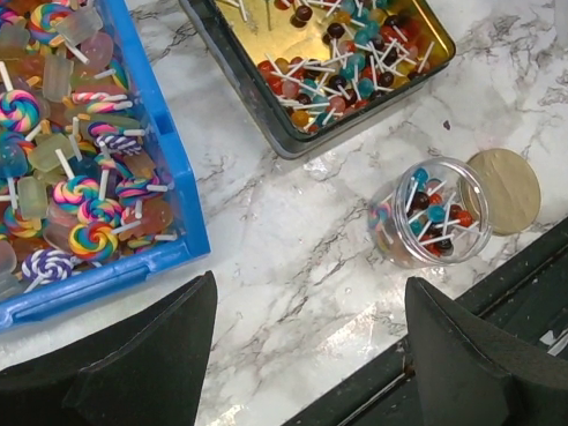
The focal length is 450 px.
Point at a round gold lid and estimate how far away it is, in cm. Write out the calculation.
Position in the image: (509, 182)
Opposite edges: (494, 149), (523, 228)
Apparent size = sqrt((523 - 494)^2 + (228 - 149)^2) = 84 px
Physical size ≈ 8.0 cm
Depth = focal length * physical size / apparent size = 450 * 8.0 / 84 = 42.9 cm
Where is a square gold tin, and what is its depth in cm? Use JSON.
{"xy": [238, 44], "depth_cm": 32.5}
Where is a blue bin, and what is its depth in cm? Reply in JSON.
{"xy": [55, 298], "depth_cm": 25.8}
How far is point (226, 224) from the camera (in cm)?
34.8
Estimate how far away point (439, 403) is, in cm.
10.5
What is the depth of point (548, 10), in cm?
50.4
